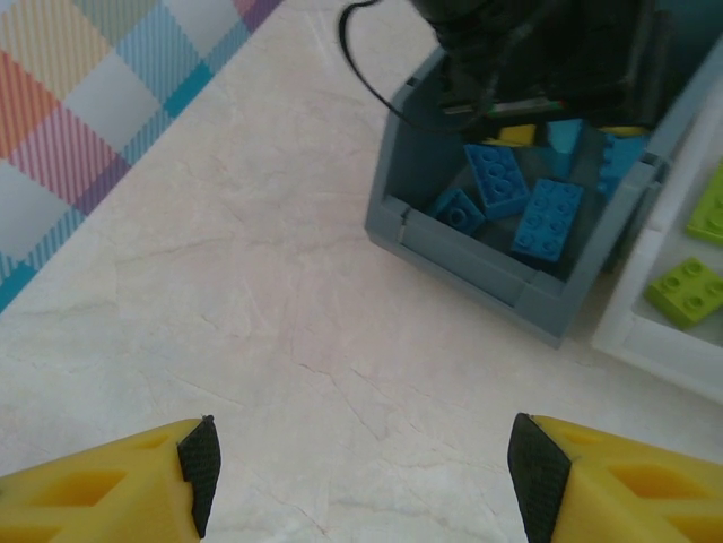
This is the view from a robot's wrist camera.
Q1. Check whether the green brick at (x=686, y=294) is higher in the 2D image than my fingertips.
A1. Yes

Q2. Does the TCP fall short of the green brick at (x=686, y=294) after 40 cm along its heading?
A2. No

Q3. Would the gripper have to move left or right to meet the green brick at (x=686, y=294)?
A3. right

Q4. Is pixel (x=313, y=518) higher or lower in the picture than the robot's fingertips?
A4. Lower

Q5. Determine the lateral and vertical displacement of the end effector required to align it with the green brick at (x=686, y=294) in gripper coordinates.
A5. 19.5 cm to the right, then 5.5 cm down

